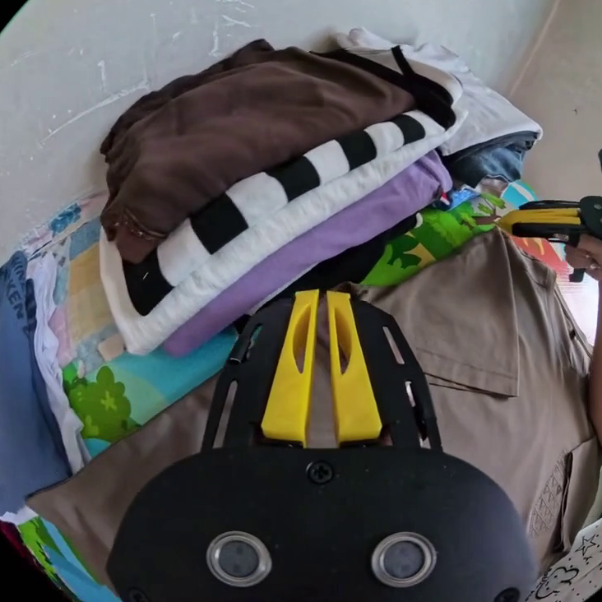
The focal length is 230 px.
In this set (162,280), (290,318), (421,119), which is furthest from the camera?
(421,119)

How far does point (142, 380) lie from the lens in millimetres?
213

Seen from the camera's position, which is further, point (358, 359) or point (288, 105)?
point (288, 105)

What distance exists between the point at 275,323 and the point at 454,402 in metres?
0.24

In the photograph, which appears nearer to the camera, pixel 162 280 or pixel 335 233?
pixel 162 280

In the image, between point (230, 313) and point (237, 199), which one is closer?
point (237, 199)

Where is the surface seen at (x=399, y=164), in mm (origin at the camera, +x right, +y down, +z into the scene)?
(107, -152, 215)

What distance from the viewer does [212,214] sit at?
0.529 feet

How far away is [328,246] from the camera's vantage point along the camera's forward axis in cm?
21.5

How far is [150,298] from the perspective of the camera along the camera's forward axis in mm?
161

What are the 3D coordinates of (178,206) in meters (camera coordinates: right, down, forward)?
(-0.096, -0.070, 0.156)

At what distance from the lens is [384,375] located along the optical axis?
75 mm

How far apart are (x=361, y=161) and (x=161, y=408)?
0.32 meters

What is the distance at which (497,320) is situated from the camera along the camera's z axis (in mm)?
246

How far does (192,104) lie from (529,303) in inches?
22.21

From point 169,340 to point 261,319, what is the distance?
0.15m

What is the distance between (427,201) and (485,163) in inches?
5.72

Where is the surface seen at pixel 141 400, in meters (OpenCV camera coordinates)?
(-0.174, 0.108, 0.205)

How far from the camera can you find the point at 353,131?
0.594 ft

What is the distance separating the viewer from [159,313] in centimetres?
17.3

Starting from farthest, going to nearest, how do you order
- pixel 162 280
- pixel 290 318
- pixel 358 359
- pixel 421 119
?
1. pixel 421 119
2. pixel 162 280
3. pixel 290 318
4. pixel 358 359

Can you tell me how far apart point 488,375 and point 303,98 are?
39.1 centimetres

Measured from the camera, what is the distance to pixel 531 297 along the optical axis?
26.9 centimetres
